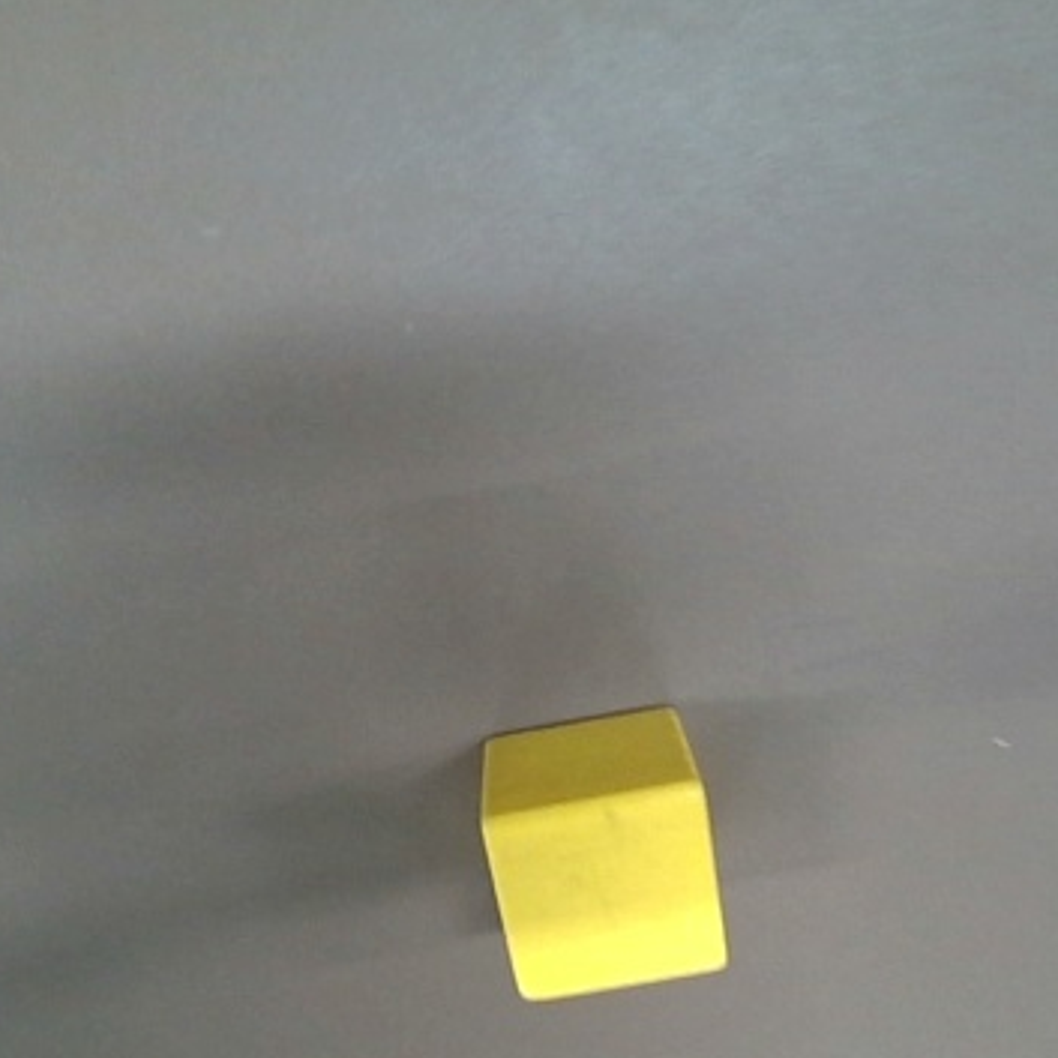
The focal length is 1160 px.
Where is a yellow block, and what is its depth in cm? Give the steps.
Location: (594, 801)
Edge pixels: (578, 724), (623, 984)
Size in the image = √((623 − 578)² + (984 − 724)²) = 264 px
Physical size ≈ 6.4 cm
Distance = focal length × physical size ÷ size in the image = 1160 × 6.4 ÷ 264 = 28.1 cm
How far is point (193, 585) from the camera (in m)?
0.28
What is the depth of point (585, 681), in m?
0.29
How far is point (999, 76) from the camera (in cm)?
25.0
